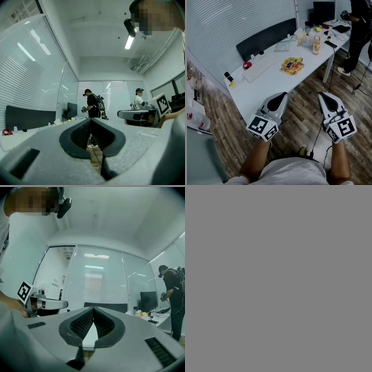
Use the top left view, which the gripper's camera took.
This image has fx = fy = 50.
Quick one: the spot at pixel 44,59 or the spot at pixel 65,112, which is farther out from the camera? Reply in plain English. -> In terms of distance to the camera, between the spot at pixel 65,112 and the spot at pixel 44,59 the larger belongs to the spot at pixel 65,112.
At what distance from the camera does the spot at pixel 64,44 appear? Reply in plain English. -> The camera depth at the spot at pixel 64,44 is 114.4 centimeters.
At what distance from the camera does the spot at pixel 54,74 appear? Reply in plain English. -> The camera is separated from the spot at pixel 54,74 by 94.6 centimeters.
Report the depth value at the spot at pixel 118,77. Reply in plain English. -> Seen from the camera, the spot at pixel 118,77 lies at a depth of 263.9 centimeters.
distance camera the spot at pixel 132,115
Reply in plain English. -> The picture puts the spot at pixel 132,115 at a depth of 13.6 centimeters.
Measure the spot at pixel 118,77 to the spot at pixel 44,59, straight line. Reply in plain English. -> A straight line from the spot at pixel 118,77 to the spot at pixel 44,59 would be 295.7 centimeters long.
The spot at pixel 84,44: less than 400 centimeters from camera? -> Yes
